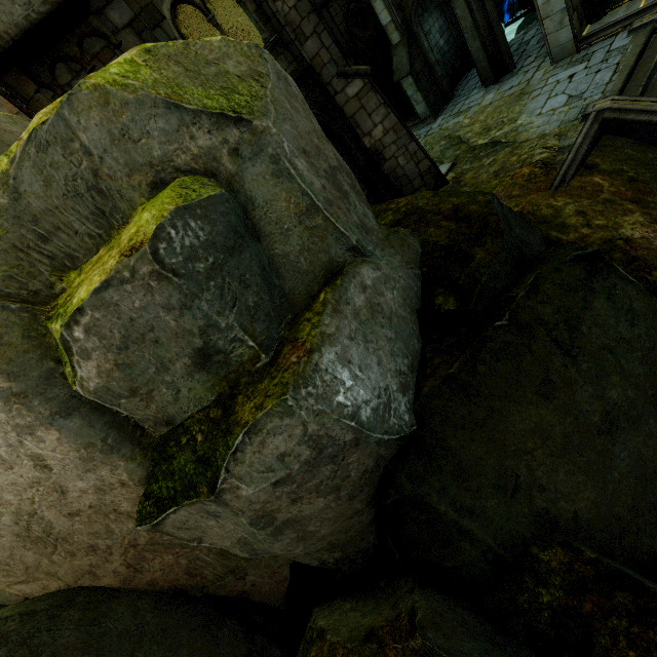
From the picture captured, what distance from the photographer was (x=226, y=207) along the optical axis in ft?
9.06

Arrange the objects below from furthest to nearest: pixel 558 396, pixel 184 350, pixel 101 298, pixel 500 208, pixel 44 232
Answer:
pixel 500 208 → pixel 558 396 → pixel 44 232 → pixel 184 350 → pixel 101 298

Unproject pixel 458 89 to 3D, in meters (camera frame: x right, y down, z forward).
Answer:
(6.44, -11.84, 16.30)

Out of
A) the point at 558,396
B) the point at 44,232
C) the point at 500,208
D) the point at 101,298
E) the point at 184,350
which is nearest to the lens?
the point at 101,298

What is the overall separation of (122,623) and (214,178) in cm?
410

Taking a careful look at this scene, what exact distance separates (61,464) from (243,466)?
1762 millimetres

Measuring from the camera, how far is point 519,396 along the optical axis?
3.20 m

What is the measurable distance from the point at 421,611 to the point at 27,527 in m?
3.62

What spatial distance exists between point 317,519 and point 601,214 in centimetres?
866

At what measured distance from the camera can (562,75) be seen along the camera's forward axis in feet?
36.2

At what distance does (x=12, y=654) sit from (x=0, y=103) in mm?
5919

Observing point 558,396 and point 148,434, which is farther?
point 558,396

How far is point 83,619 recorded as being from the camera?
288 centimetres

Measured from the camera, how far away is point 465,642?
2.39m

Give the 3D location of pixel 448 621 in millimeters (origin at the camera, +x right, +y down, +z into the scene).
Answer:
(934, 2288, 2564)

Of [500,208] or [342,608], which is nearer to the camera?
[342,608]

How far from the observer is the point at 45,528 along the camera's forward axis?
3111 millimetres

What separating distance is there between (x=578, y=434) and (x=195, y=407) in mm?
3680

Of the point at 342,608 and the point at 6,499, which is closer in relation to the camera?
the point at 6,499

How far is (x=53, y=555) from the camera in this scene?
3.28m

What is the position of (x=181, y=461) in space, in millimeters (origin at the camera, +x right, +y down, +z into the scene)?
(-1255, 1133, 2799)

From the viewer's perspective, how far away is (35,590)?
11.6ft

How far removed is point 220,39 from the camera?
324 cm
